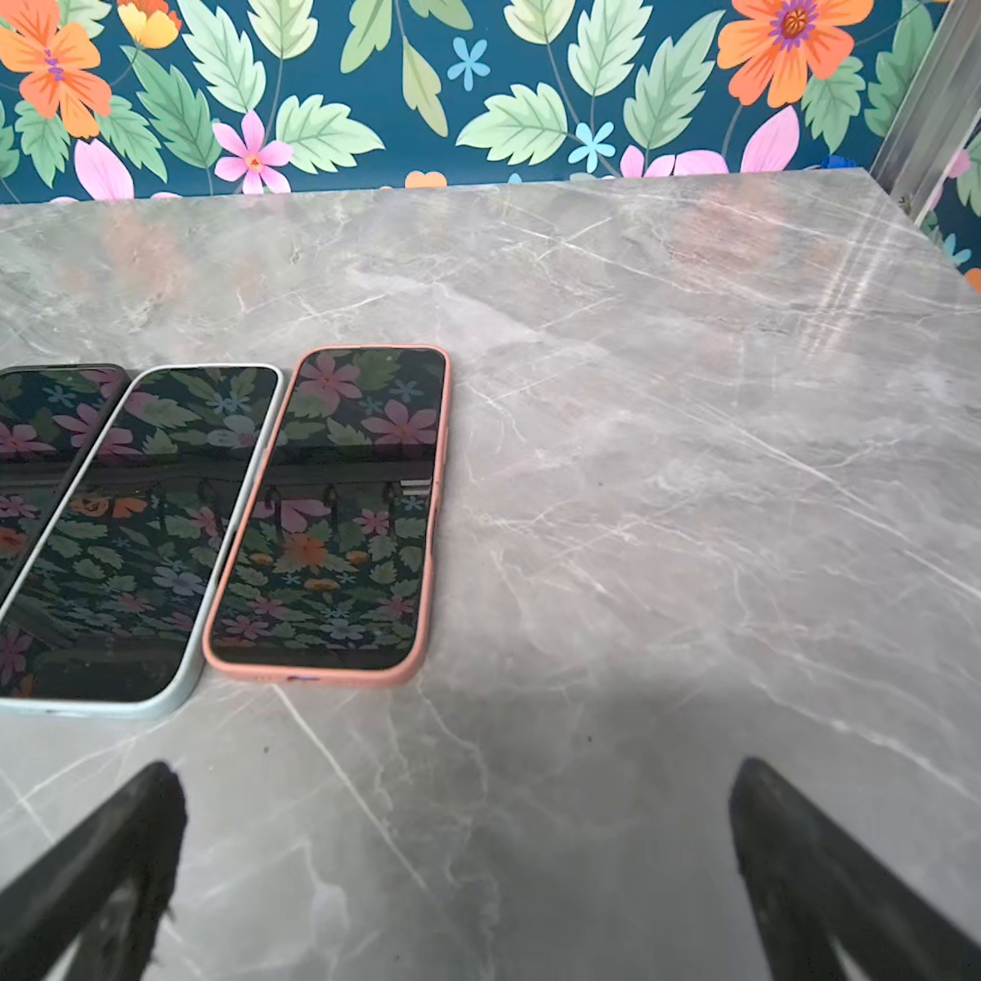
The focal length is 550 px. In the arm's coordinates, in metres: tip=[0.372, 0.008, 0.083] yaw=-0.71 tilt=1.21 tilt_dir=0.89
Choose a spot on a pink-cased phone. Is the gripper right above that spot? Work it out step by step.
Pink-cased phone: at (394, 676)
Where the gripper would land: (460, 868)
Offset right in the picture ≈ -0.019 m
Offset up in the picture ≈ 0.047 m
Picture right, in the arm's axes = (cos(yaw), sin(yaw)) = (cos(-0.71), sin(-0.71)) = (0.758, -0.652)
Picture up, in the arm's axes = (-sin(yaw), cos(yaw)) = (0.652, 0.758)
Move = offset right × picture right + offset up × picture up = -0.019 × (0.758, -0.652) + 0.047 × (0.652, 0.758) = (0.016, 0.048) m
Goal = tip + move = (0.372, 0.008) + (0.016, 0.048) = (0.388, 0.056) m
Distance to move = √(0.016² + 0.048²) = 0.051 m
Lined up (within 0.02 m)? 0.051 ≥ 0.02, so no
